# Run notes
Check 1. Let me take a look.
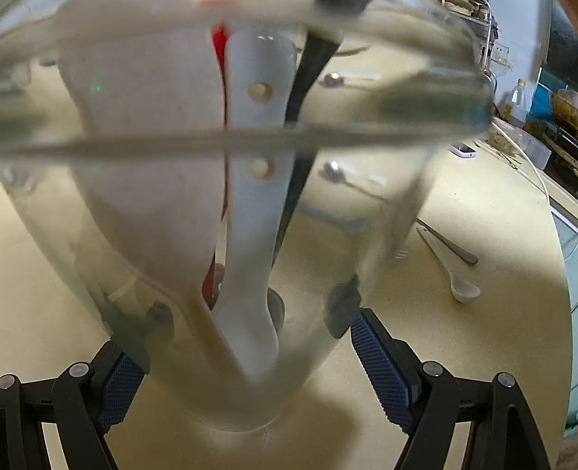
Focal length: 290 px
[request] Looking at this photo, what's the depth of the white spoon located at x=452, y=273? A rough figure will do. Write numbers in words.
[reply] Eight inches.
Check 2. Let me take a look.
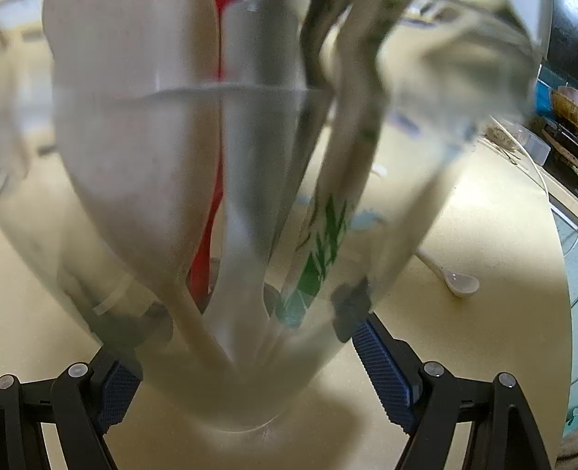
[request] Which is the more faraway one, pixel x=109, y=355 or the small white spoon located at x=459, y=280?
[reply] The small white spoon located at x=459, y=280.
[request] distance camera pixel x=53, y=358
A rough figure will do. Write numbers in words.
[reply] Five inches.
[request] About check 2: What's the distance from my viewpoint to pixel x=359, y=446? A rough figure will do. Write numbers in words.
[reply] Five inches.
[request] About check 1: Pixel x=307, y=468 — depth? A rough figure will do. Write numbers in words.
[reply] Four inches.
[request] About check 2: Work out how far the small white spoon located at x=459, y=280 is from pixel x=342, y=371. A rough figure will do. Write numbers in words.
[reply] Five inches.
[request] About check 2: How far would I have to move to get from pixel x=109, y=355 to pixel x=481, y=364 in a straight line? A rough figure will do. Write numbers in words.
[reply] Nine inches.
